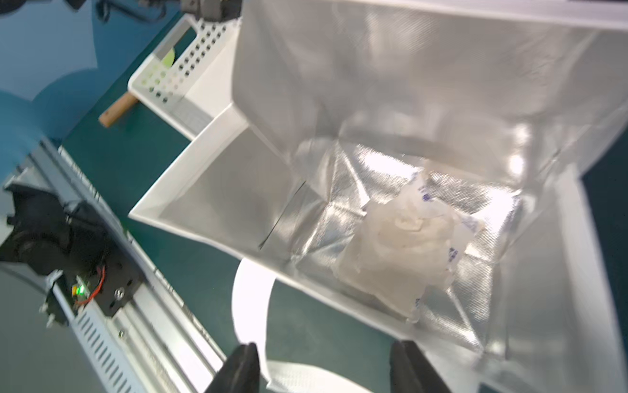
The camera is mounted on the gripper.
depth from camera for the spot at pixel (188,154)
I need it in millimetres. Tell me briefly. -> Along the camera's viewing axis, the spot at pixel (188,154) is 192 millimetres out.
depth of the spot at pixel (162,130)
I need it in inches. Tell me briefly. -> In this image, the depth of the spot at pixel (162,130) is roughly 23 inches.
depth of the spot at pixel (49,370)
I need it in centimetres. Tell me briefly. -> The spot at pixel (49,370) is at a depth of 47 centimetres.
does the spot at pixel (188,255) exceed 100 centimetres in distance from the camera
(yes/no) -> no
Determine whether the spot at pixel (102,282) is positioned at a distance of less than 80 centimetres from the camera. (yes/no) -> yes
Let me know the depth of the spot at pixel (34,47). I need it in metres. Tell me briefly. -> The distance from the camera to the spot at pixel (34,47) is 0.57 metres.
